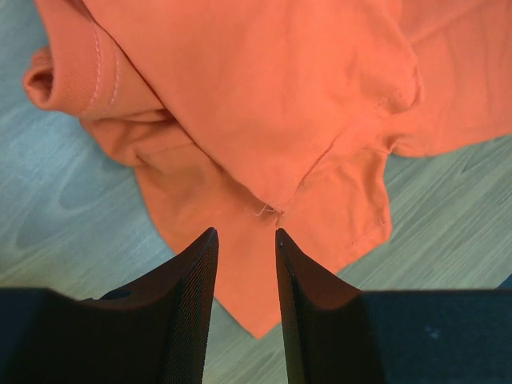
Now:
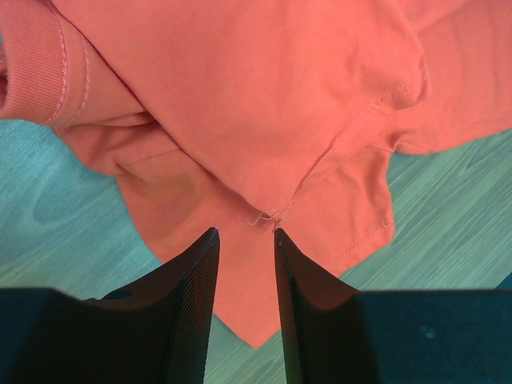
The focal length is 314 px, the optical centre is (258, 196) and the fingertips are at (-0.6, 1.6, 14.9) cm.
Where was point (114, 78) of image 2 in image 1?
[139, 79]
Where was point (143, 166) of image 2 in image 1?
[160, 158]
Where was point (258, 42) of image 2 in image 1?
[266, 49]
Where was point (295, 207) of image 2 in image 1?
[297, 202]
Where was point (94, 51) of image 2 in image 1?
[123, 55]
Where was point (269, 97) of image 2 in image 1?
[275, 99]
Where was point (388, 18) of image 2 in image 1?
[384, 30]
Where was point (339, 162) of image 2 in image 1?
[339, 161]
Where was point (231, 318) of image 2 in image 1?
[235, 307]
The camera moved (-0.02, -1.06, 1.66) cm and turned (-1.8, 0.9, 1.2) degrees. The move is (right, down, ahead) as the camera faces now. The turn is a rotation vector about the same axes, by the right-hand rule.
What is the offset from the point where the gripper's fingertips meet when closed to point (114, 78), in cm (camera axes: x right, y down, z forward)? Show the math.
Same point in image 1: (139, 79)
Lens distortion: small
Corrected for the turn = (139, 79) rotated by (1.8, -0.9, -1.2) degrees = (129, 69)
Disparity in x = 129 - 114 = 15 px
Pixels from centre = 129 - 258 = -129 px
Depth = (focal length · move right - pixels from centre · move ahead) / disparity = (314 · (-0.02) - (-129) · 1.66) / 15 = (-6.28 - (-214.14)) / 15 = 207.86 / 15 = 13.9 cm
Right of the camera = (x - centre x) · depth / focal length = (114 - 258) · 13.9 / 314 = -6.4 cm
Down from the camera = (y - centre y) · depth / focal length = (78 - 196) · 13.9 / 314 = -5.2 cm
From the fingertips = (right, down, depth) - fingertips = (-6.4, -5.2, 13.9) - (-0.6, 1.6, 14.9) = (-5.8, -6.8, -1.0) cm
Would the fingertips close on that exact spot? no
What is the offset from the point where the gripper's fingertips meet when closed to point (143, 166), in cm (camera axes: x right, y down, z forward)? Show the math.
Same point in image 1: (160, 158)
Lens distortion: small
Corrected for the turn = (160, 158) rotated by (1.8, -0.9, -1.2) degrees = (153, 150)
Disparity in y = 150 - 166 = -16 px
Pixels from centre = 150 - 196 = -46 px
Depth = (focal length · move down - pixels from centre · move ahead) / disparity = (314 · (-1.06) - (-46) · 1.66) / (-16) = (-332.84 - (-76.36)) / (-16) = -256.48 / (-16) = 16.0 cm
Right of the camera = (x - centre x) · depth / focal length = (143 - 258) · 16.0 / 314 = -5.9 cm
Down from the camera = (y - centre y) · depth / focal length = (166 - 196) · 16.0 / 314 = -1.5 cm
From the fingertips = (right, down, depth) - fingertips = (-5.9, -1.5, 16.0) - (-0.6, 1.6, 14.9) = (-5.3, -3.1, 1.1) cm
Would the fingertips close on that exact spot? no
